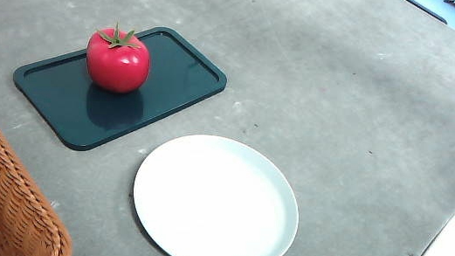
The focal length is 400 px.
**With the gripper opened to 6 cm, will the tomato fit between the fingers?**
no

**Seen from the camera, which is farther off, the basket or the plate? Tell me briefly.**
The plate, I'd say.

**Depth estimate for the tomato, please. No need to be exact. Tell me briefly.**
Close to 49 cm.

